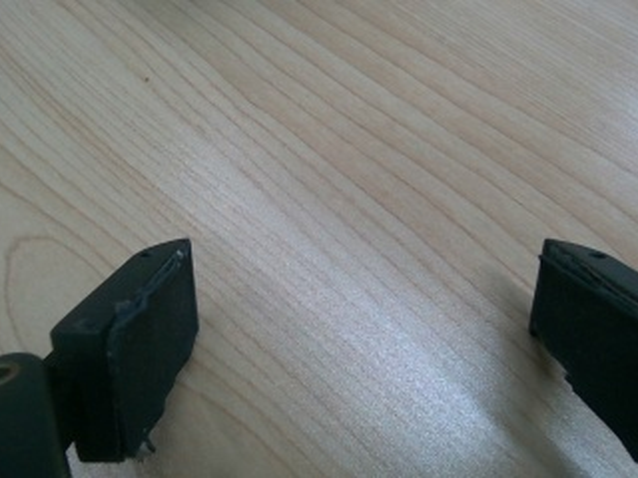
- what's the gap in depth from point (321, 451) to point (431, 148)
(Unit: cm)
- 3.8 centimetres
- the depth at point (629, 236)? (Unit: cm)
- 11.3 centimetres
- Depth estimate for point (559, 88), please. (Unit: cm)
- 13.9 centimetres
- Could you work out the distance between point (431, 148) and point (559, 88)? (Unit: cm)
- 5.1 centimetres
